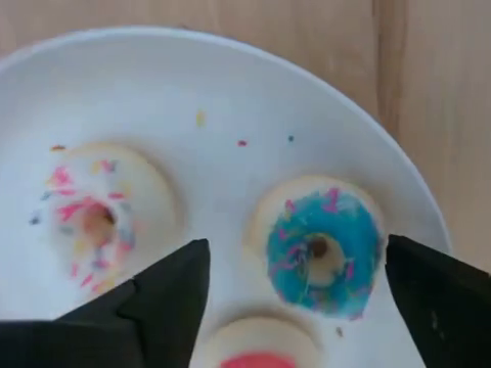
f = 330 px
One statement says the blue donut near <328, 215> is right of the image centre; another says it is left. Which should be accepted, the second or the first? The first
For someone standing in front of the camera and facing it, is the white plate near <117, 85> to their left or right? Right
